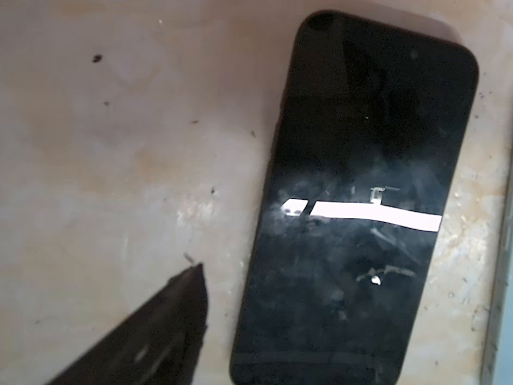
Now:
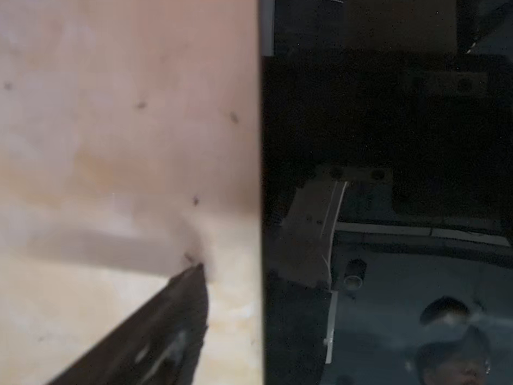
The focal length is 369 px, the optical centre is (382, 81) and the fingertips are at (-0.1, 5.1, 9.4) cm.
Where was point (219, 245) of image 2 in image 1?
[220, 225]
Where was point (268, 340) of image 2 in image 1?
[242, 313]
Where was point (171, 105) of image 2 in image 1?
[213, 123]
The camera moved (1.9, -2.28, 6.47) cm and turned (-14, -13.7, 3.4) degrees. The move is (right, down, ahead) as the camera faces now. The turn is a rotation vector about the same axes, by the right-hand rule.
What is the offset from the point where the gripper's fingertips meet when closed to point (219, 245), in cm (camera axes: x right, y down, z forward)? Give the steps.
Same point in image 1: (220, 225)
Lens distortion: small
With the camera's turn undone = (220, 225) rotated by (14, 13.7, -3.4) degrees = (329, 128)
Shift in y = 128 - 245 = -117 px
Pixels from centre = 128 - 81 = 47 px
Depth = (focal length * move down - pixels from centre * move ahead) / shift = (369 * (-2.28) - 47 * 6.47) / (-117) = (-841.32 - 304.09) / (-117) = -1145.41 / (-117) = 9.8 cm
Right of the camera ~ -4.3 cm
Down from the camera ~ 4.1 cm
From the fingertips = (right, down, depth) - fingertips = (-4.3, 4.1, 9.8) - (-0.1, 5.1, 9.4) = (-4.2, -1.0, 0.4) cm
Between the fingers? maybe
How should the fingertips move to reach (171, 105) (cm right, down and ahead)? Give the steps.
Same point in image 1: (213, 123)
Lens distortion: small
With the camera's turn undone = (213, 123) rotated by (14, 13.7, -3.4) degrees = (311, 39)
Shift in x = 311 - 171 = 140 px
Pixels from centre = 311 - 382 = -71 px
Depth = (focal length * move right - pixels from centre * move ahead) / shift = (369 * 1.9 - (-71) * 6.47) / 140 = (701.1 - (-459.37)) / 140 = 1160.47 / 140 = 8.3 cm
Right of the camera = (x - centre x) * depth / focal length = (171 - 382) * 8.3 / 369 = -4.7 cm
Down from the camera = (y - centre y) * depth / focal length = (105 - 81) * 8.3 / 369 = 0.5 cm
From the fingertips = (right, down, depth) - fingertips = (-4.7, 0.5, 8.3) - (-0.1, 5.1, 9.4) = (-4.6, -4.6, -1.1) cm
Between the fingers? no
